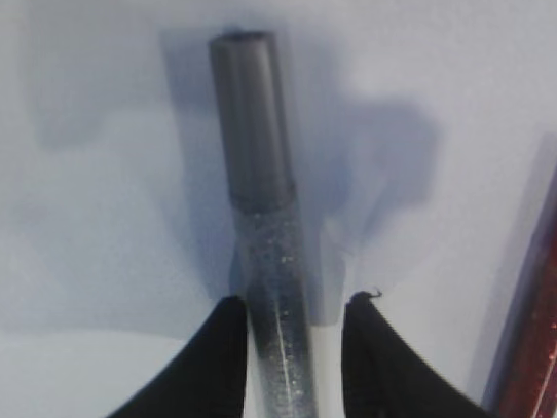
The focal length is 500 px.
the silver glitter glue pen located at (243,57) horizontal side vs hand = left
